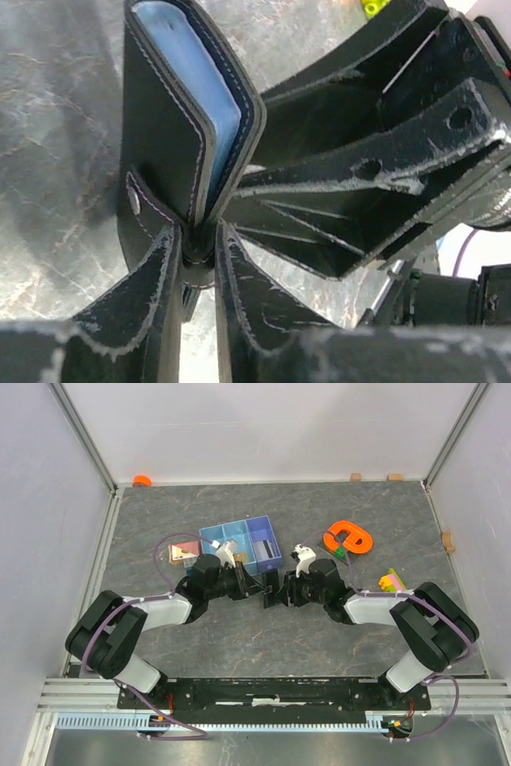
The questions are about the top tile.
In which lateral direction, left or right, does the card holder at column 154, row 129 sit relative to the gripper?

left

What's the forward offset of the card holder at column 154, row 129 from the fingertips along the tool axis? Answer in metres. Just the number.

0.018

